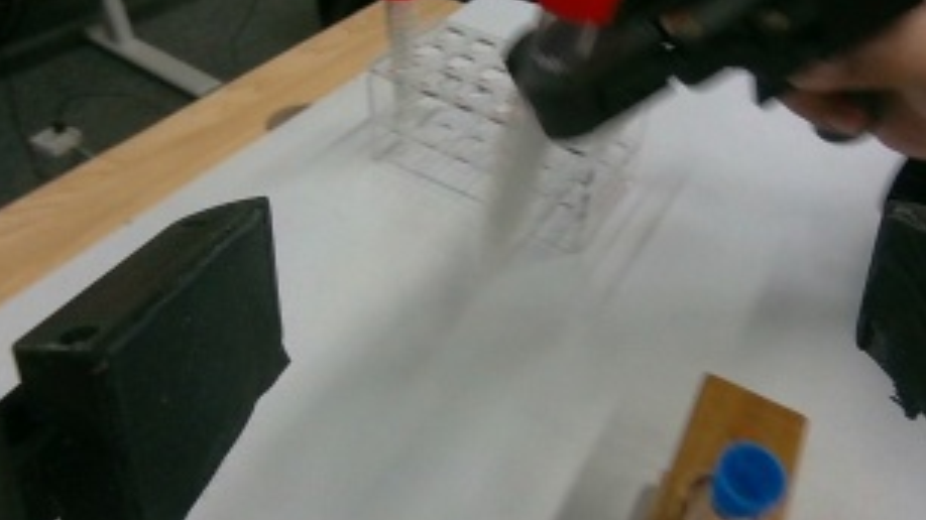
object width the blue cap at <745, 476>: 1.8 centimetres
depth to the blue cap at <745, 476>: 16.1 centimetres
